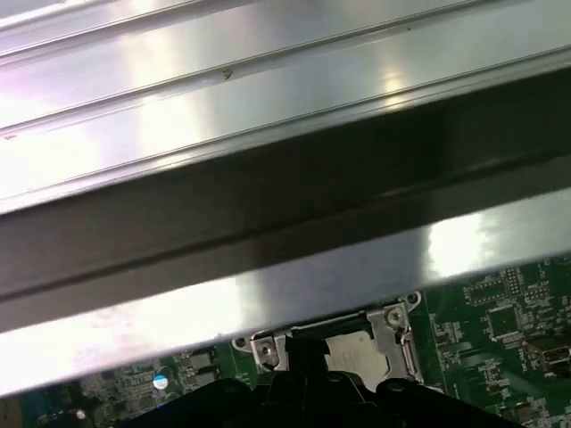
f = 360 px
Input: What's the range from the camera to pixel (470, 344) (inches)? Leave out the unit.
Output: 7.6
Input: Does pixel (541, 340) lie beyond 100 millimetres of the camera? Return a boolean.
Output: True
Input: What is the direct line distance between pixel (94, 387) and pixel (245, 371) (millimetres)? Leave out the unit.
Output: 85
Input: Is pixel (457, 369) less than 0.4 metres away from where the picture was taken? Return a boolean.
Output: True
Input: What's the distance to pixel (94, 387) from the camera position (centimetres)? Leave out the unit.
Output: 19.3
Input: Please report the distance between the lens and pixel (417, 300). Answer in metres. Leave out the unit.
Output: 0.190
